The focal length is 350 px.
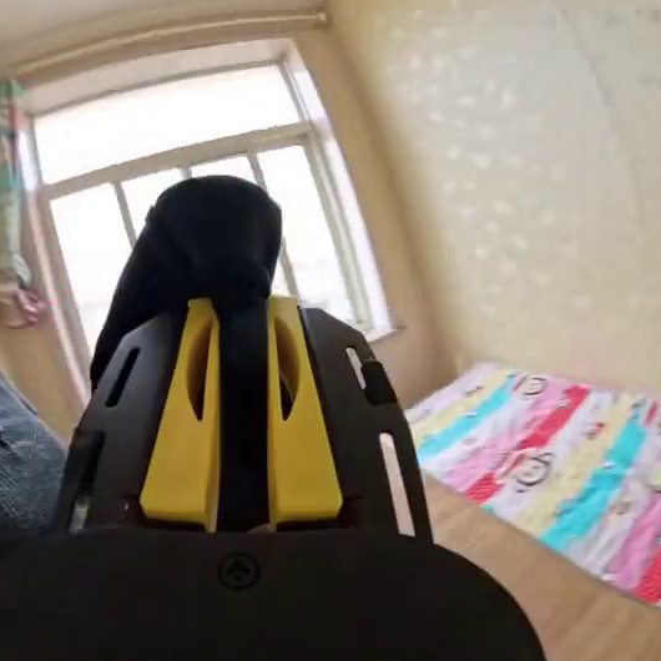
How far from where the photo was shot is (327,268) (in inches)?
83.89

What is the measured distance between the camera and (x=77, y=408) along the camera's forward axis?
4.823ft

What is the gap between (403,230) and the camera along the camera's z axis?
2.071 meters

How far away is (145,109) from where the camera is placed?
1.636 m

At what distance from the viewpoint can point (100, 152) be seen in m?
1.558

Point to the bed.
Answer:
[599, 489]

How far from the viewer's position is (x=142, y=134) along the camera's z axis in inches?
64.89

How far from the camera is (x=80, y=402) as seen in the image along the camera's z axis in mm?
1475

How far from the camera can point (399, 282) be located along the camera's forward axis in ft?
6.865

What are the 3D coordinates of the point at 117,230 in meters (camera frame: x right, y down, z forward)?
(-1.154, -0.554, 1.631)

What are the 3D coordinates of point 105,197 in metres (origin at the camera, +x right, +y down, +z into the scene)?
(-1.231, -0.747, 1.585)
